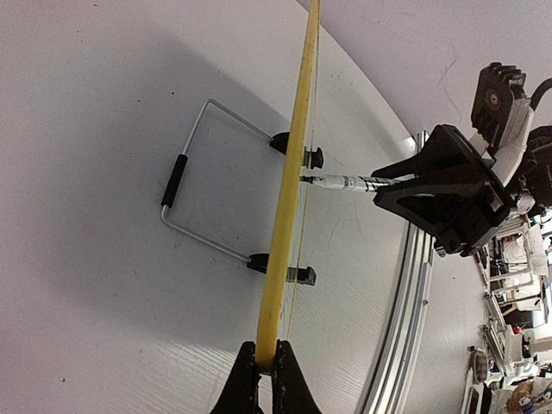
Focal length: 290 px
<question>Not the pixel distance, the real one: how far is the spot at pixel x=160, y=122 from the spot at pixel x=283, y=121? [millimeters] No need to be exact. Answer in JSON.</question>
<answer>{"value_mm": 178}</answer>
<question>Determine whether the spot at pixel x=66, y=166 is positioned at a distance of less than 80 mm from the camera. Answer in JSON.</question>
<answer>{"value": false}</answer>
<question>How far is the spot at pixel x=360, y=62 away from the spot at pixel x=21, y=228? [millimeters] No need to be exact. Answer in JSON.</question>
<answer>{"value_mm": 750}</answer>
